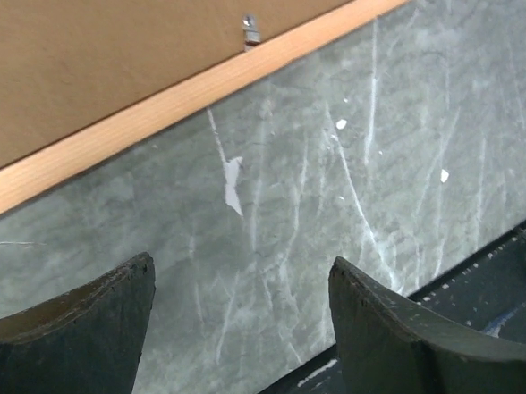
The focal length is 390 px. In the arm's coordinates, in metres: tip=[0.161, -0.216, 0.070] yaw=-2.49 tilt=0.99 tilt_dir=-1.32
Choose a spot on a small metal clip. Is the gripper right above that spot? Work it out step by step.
Small metal clip: pixel (249, 20)
Where the gripper would land: (188, 249)
Gap right in the picture ≈ 0.026 m
Gap up in the picture ≈ 0.118 m
Picture right, in the arm's axes = (cos(yaw), sin(yaw)) = (cos(-2.49), sin(-2.49)) = (-0.795, -0.606)
Picture up, in the arm's axes = (-sin(yaw), cos(yaw)) = (0.606, -0.795)
Move = gap right · picture right + gap up · picture up = 0.026 · (-0.795, -0.606) + 0.118 · (0.606, -0.795) = (0.051, -0.110) m
Goal = tip + move = (0.161, -0.216) + (0.051, -0.110) = (0.212, -0.326) m
Length of the move = √(0.051² + (-0.110)²) = 0.121 m
Lined up (within 0.02 m)? 0.121 ≥ 0.02, so no
